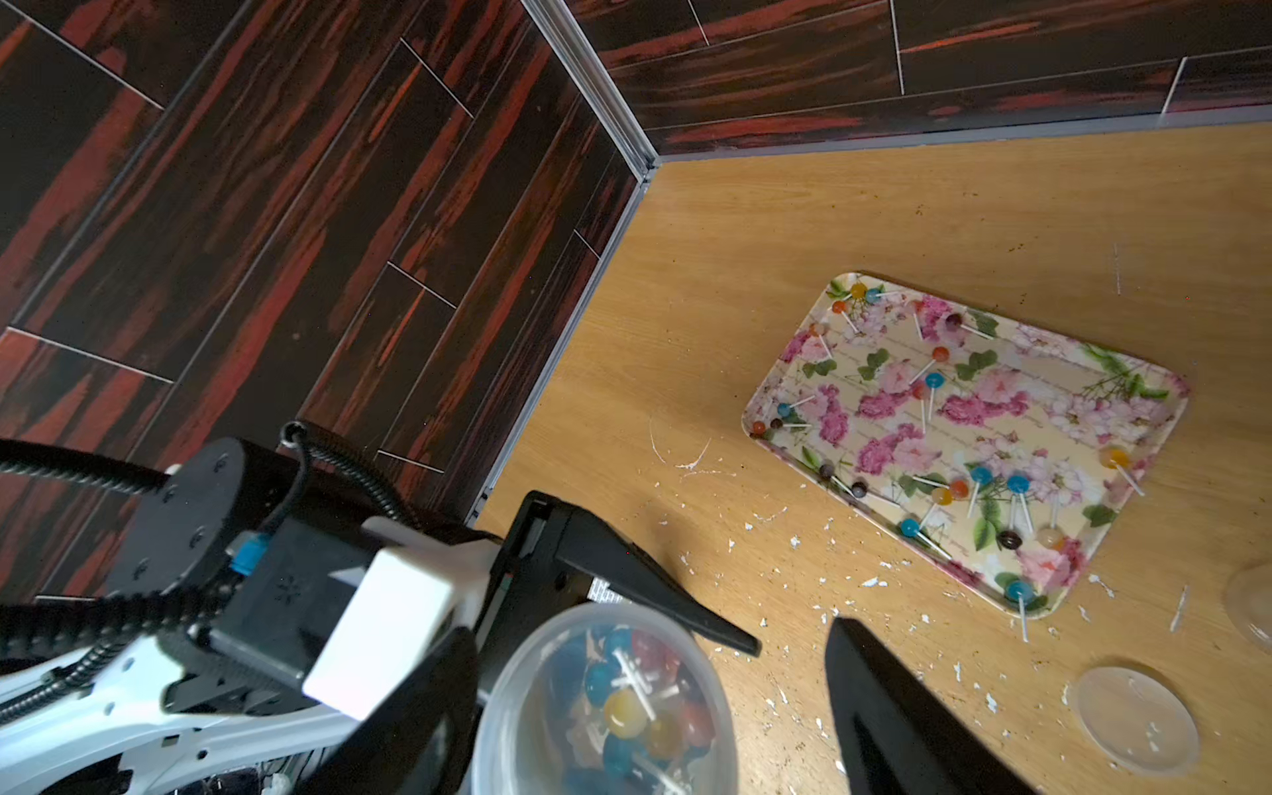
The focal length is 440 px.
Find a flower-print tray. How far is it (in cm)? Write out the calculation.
Position in the image: (1040, 401)
Endpoints: (893, 535), (1027, 325)
Apparent size = √((1027 - 893)² + (535 - 325)²) = 249 px
True size ≈ 21.3 cm
Depth = focal length × true size / apparent size = 440 × 21.3 / 249 = 37.6 cm
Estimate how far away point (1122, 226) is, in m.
0.397
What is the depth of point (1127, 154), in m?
0.417
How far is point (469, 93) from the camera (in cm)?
62.1
